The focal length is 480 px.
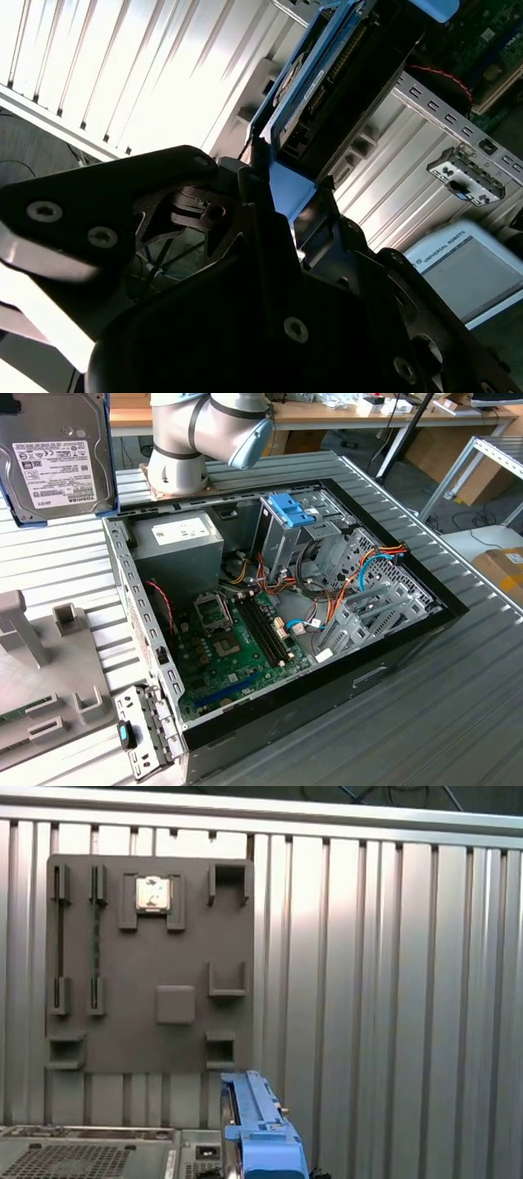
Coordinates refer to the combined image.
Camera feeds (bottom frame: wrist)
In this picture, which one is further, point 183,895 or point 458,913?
point 458,913

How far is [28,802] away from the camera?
1.598 feet

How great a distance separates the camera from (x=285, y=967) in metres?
0.511

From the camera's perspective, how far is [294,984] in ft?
1.675

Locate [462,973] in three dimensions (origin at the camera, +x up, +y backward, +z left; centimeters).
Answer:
(1.0, -53.7, -21.9)

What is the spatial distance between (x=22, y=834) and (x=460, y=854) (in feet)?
1.509

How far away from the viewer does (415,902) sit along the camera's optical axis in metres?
0.533

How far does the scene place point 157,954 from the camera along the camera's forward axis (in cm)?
48.3

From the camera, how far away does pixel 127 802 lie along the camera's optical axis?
49.5cm

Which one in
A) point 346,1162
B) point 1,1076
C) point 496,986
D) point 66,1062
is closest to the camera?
point 66,1062

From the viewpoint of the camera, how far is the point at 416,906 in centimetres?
53.3

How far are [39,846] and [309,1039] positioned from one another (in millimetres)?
340

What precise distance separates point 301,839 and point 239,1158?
43.4cm

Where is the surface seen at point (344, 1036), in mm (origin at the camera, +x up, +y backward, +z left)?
(-58, -515, -88)

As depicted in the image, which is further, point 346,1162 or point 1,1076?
point 346,1162

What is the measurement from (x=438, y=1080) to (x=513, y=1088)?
88mm

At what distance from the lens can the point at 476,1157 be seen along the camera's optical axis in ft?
1.734
